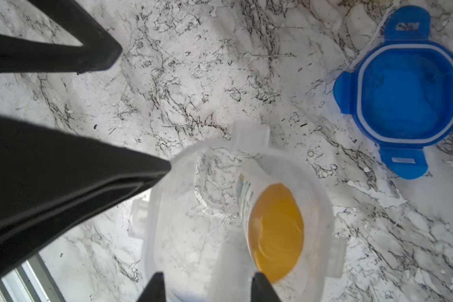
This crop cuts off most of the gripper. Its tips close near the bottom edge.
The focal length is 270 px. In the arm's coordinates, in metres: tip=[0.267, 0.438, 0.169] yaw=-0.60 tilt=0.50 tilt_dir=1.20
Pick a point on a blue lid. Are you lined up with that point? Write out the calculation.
Blue lid: at (409, 93)
Where the gripper would land: (231, 201)
Error right in the image ≈ 0.150 m
Error up in the image ≈ 0.091 m
Image right, in the arm's axes = (cos(yaw), sin(yaw)) = (cos(-0.60), sin(-0.60)) = (0.825, -0.565)
Image up, in the arm's axes = (-sin(yaw), cos(yaw)) = (0.565, 0.825)
Move = error right × image right + error up × image up = 0.150 × (0.825, -0.565) + 0.091 × (0.565, 0.825) = (0.175, -0.010) m
Goal = tip + move = (0.267, 0.438) + (0.175, -0.010) = (0.442, 0.428) m
Distance to move = √(0.175² + (-0.010)²) = 0.175 m
Lined up (within 0.02 m)? 0.175 ≥ 0.02, so no
